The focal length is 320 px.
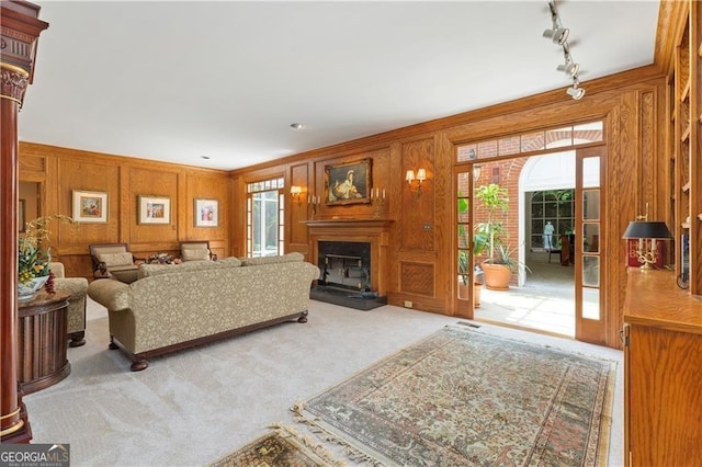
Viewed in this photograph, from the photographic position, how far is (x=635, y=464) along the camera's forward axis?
3.82ft

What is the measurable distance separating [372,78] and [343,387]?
9.64 feet

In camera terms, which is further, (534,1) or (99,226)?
(99,226)

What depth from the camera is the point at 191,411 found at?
2.16 m

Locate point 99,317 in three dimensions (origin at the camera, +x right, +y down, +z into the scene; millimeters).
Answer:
(-3449, 1150, 4434)

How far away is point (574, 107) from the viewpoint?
3605 millimetres

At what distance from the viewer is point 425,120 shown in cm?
472

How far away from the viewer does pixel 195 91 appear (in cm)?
368

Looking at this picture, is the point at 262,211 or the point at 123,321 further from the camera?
the point at 262,211

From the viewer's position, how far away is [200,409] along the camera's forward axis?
2191 millimetres

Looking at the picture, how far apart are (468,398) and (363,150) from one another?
14.2ft

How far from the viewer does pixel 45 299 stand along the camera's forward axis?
2.59 meters

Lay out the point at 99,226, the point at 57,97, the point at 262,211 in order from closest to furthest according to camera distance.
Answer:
the point at 57,97 < the point at 99,226 < the point at 262,211

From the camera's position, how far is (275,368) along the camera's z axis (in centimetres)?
283

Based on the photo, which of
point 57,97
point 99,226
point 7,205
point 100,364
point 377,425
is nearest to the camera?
point 7,205

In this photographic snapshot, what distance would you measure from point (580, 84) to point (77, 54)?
195 inches

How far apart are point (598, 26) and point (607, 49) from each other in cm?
48

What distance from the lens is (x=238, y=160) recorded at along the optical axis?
24.1 feet

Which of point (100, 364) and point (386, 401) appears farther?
point (100, 364)

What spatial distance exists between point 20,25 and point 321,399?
99.7 inches

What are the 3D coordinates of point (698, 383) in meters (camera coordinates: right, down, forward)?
(1.15, 0.50, 1.07)

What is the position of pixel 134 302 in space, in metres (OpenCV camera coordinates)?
(-1.84, 0.58, 2.75)

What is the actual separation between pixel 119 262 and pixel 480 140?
6810mm
